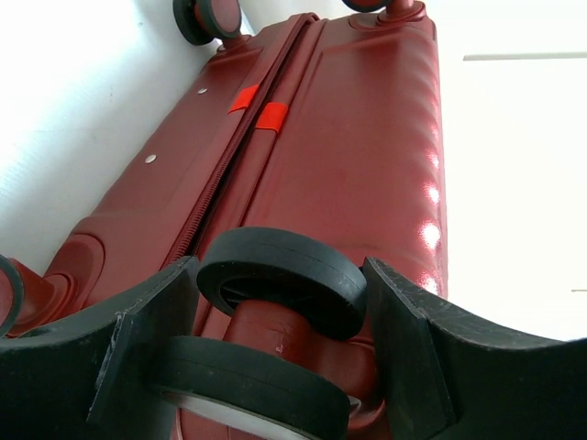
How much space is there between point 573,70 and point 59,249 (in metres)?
0.733

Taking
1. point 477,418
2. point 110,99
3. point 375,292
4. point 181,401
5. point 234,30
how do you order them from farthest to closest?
1. point 234,30
2. point 110,99
3. point 375,292
4. point 181,401
5. point 477,418

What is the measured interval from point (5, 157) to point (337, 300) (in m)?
0.221

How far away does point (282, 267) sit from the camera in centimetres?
10.0

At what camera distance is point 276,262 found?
0.100 metres

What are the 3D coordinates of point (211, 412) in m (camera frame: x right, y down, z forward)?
(-0.021, 0.047, 0.090)

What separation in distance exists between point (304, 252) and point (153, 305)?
0.045 meters

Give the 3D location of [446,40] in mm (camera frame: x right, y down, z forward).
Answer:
(227, -279, 537)

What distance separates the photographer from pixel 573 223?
96.4 cm

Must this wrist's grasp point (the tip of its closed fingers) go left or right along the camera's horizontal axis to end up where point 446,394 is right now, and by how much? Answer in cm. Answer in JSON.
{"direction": "right", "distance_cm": 3.5}

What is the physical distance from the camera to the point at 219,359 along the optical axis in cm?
8.2

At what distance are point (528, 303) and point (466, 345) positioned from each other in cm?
115.0

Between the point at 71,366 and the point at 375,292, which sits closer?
the point at 71,366

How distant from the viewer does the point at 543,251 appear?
1.053 meters

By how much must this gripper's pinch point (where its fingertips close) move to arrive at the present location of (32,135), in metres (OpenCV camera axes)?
(-0.161, -0.073, 0.076)

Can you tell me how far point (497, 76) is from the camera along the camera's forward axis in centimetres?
59.0

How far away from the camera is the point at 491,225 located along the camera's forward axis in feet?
3.364

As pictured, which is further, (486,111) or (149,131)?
(486,111)

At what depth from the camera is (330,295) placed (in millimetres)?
105

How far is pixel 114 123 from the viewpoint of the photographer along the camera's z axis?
0.286m

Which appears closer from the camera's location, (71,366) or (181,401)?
(71,366)

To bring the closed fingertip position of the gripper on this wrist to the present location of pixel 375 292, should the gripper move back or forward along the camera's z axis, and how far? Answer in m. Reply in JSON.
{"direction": "back", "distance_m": 0.023}

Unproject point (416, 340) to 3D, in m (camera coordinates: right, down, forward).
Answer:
(0.029, 0.028, 0.086)

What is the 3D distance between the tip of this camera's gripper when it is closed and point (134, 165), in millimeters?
202

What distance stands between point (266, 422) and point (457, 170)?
859mm

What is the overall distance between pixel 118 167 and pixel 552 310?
1140 millimetres

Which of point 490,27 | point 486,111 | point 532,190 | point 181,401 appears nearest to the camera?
point 181,401
